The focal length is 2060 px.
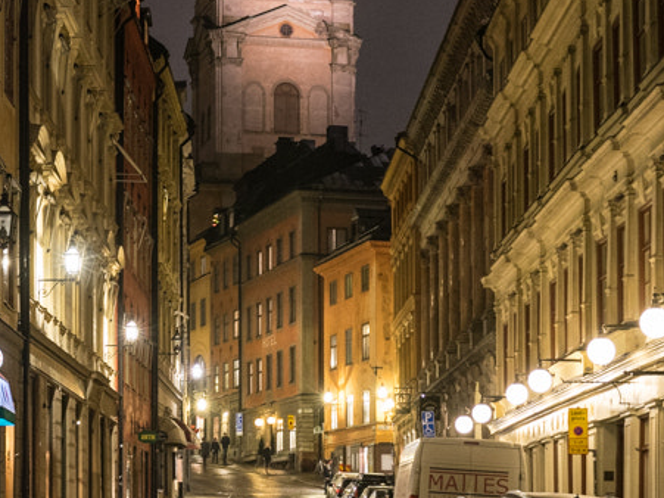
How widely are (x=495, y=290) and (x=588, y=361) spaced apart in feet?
48.4

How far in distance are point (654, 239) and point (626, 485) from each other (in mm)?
4882

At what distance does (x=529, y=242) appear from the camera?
151ft

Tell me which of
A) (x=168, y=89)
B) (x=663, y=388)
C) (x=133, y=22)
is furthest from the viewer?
(x=168, y=89)

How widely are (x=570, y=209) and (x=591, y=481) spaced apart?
18.2ft

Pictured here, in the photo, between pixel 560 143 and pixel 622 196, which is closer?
pixel 622 196

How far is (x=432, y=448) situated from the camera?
3453 cm

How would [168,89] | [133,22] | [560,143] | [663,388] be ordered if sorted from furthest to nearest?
[168,89] → [133,22] → [560,143] → [663,388]

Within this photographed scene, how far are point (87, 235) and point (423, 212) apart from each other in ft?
85.8

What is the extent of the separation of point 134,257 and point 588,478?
26.4 metres

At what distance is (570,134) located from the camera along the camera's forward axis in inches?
1621

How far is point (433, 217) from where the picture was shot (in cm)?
6805

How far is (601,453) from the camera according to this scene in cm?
3709

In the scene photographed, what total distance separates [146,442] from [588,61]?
26.2m

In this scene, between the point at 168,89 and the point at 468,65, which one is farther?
the point at 168,89

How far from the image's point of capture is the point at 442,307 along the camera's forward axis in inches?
2640

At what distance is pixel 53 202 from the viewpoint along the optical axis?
4073 cm

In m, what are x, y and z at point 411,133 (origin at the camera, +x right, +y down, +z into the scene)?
(2.89, -4.20, 75.04)

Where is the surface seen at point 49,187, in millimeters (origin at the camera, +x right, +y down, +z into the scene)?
(-5495, -1185, 39972)

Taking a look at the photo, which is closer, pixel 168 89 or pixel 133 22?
pixel 133 22

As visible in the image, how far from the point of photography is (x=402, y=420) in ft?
262

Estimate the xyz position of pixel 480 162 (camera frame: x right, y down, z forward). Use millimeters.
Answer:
(4049, -2349, 56379)

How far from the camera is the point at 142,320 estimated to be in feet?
214
